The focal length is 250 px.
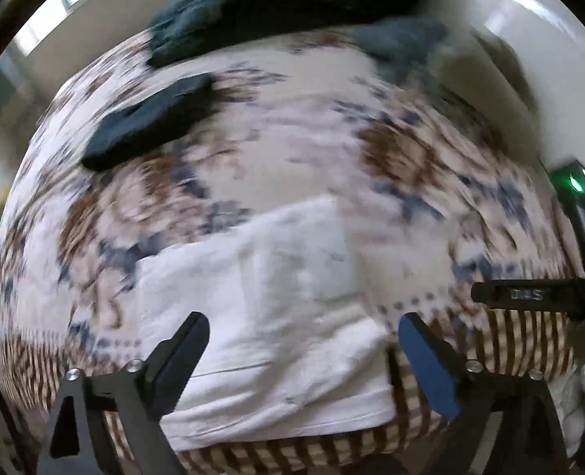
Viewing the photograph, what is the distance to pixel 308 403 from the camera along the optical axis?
0.196m

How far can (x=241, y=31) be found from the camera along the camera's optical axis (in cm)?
48.2

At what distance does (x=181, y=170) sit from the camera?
34.2 cm

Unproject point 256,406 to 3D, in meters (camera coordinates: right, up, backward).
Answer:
(-0.035, -0.159, -0.192)

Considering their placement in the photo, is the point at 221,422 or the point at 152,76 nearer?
the point at 221,422

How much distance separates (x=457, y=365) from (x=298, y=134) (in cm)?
35.1

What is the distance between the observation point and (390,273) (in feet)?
0.811

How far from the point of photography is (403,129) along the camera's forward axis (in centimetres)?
33.7

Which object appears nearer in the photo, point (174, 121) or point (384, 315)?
point (384, 315)

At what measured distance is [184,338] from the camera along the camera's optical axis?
0.089 m

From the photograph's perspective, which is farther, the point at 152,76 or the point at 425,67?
the point at 152,76

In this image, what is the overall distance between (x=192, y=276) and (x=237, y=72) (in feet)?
1.419

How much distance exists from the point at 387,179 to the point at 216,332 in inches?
10.52

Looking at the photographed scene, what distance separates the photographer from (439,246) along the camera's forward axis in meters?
0.251

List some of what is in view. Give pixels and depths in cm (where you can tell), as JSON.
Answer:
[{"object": "white pants", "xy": [269, 325]}, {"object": "patterned blanket", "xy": [402, 163], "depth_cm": 31.3}]

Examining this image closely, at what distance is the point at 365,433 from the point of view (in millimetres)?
188

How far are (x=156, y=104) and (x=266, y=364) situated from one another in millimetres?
469

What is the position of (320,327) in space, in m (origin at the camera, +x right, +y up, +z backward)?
(0.025, -0.083, -0.217)
